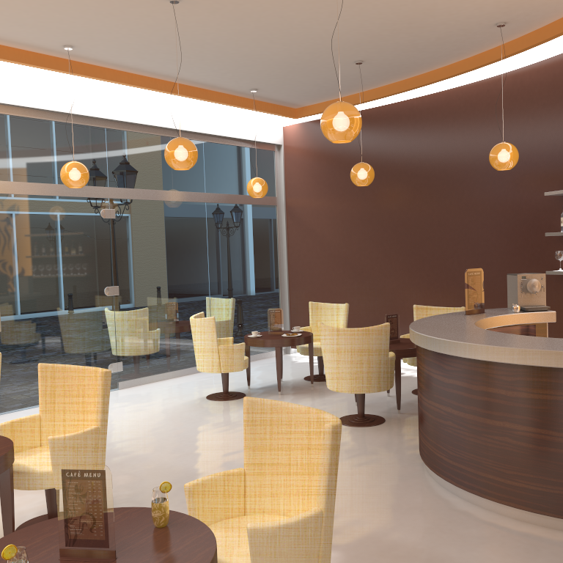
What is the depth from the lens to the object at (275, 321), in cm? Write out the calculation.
Edge pixels: (274, 308), (275, 331)
Real size across the line of sight ≈ 29.4 cm
Size in the image = √((275 - 274)² + (331 - 308)²) = 23 px
Focal length ≈ 650 px
Distance = focal length · real size / size in the image = 650 · 29.4 / 23 = 830.9 cm
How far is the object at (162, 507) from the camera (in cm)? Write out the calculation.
Edge pixels: (162, 482), (158, 528)
Real size across the line of sight ≈ 17.9 cm
Size in the image = √((162 - 158)² + (528 - 482)²) = 46 px
Distance = focal length · real size / size in the image = 650 · 17.9 / 46 = 252.9 cm
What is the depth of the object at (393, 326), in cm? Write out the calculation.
Edge pixels: (388, 314), (390, 342)
Real size across the line of sight ≈ 30.8 cm
Size in the image = √((390 - 388)² + (342 - 314)²) = 28 px
Distance = focal length · real size / size in the image = 650 · 30.8 / 28 = 715.0 cm
